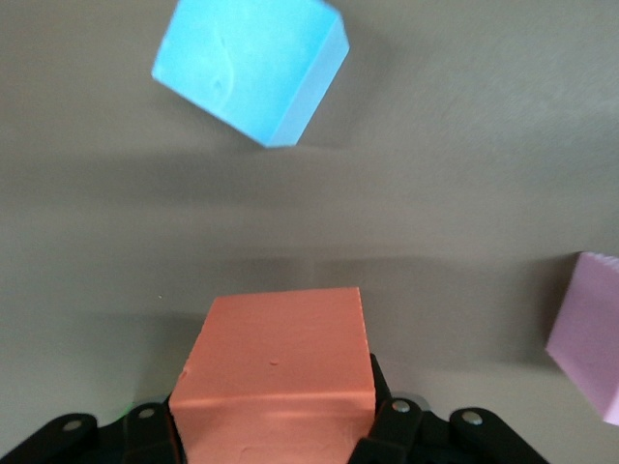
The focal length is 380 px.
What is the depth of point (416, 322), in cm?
22.9
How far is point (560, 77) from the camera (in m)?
0.187
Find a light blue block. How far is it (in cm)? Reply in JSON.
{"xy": [256, 62], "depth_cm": 15.1}
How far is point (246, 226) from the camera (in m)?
0.233
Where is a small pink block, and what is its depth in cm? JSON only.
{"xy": [583, 343], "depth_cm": 18.3}
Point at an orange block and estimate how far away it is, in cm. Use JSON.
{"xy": [274, 389], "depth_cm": 10.6}
